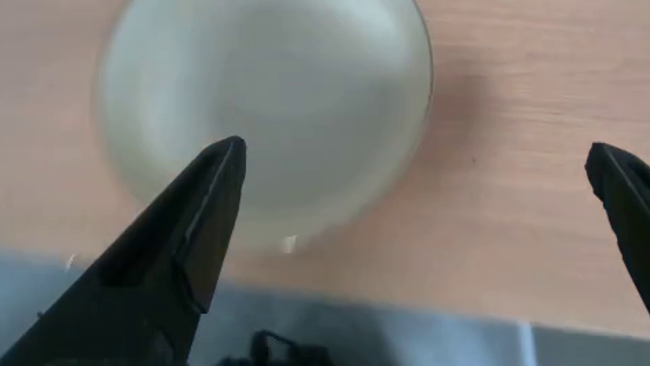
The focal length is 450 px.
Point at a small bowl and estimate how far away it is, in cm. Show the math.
Location: (268, 48)
Endpoints: (121, 16), (415, 145)
Apparent span = √((415 − 121)² + (145 − 16)²) = 321 px
True span ≈ 15.1 cm
Depth = focal length × true span ÷ apparent span = 450 × 15.1 ÷ 321 = 21.2 cm
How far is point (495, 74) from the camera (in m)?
0.220
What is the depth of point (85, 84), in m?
0.239
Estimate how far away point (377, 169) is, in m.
0.199
